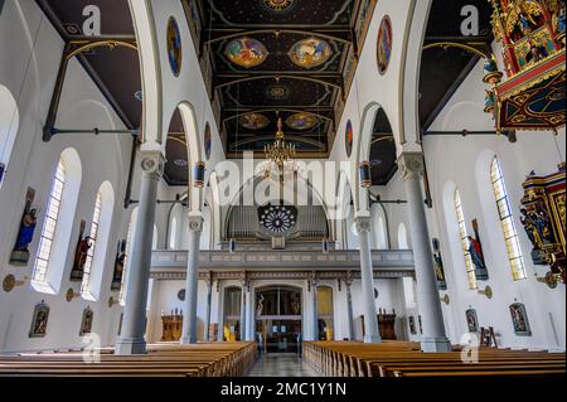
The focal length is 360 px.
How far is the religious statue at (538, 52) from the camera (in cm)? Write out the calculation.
Edges: (525, 54), (547, 54)
True size ≈ 26.4 cm
Apparent size = 547 - 525 = 22 px
Depth = focal length · true size / apparent size = 360 · 26.4 / 22 = 432.0 cm
